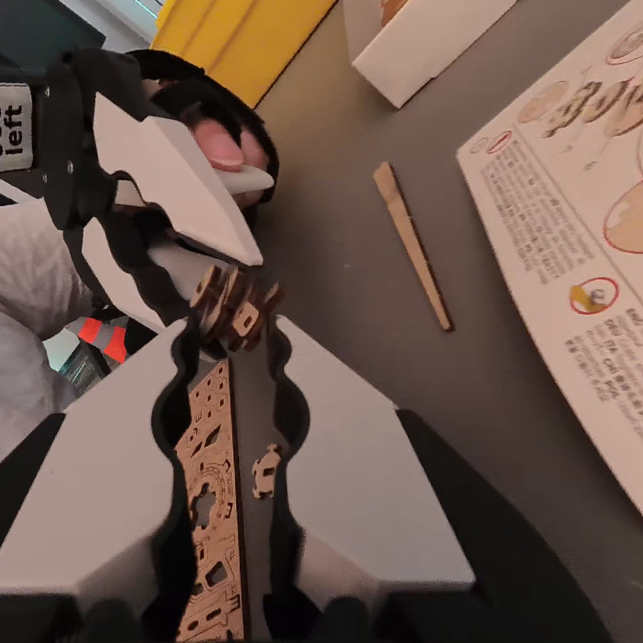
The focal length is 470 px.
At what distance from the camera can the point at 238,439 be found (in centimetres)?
22.1

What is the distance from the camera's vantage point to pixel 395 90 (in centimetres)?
23.7

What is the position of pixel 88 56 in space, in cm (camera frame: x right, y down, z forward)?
(-9.3, -10.3, 17.6)

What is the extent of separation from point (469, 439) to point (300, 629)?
0.082 metres

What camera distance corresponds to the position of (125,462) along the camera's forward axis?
0.075 meters

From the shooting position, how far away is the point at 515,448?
0.419 feet

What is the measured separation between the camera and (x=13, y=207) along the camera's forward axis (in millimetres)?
391

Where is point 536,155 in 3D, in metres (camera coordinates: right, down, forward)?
(0.060, -0.048, 0.158)

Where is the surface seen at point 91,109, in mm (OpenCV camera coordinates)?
(-93, -84, 178)

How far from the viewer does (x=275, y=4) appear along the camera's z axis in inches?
15.02

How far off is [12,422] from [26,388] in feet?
0.111

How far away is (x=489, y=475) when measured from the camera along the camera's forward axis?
12.9 centimetres

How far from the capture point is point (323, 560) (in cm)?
6.7

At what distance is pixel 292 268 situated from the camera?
0.255 meters

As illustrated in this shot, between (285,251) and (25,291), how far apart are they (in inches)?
10.58
